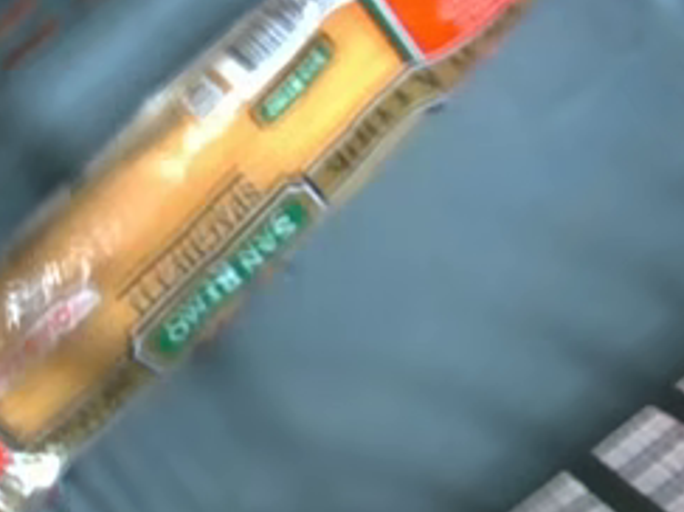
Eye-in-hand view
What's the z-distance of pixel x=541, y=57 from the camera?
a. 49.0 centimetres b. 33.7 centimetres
b. 33.7 centimetres
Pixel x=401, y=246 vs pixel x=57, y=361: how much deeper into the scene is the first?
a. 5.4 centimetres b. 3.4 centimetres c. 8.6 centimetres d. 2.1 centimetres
a. 5.4 centimetres
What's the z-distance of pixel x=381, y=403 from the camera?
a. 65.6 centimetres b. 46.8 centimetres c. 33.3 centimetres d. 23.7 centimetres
c. 33.3 centimetres
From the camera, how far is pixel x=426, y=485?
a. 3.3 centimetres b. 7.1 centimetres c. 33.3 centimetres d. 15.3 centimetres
c. 33.3 centimetres
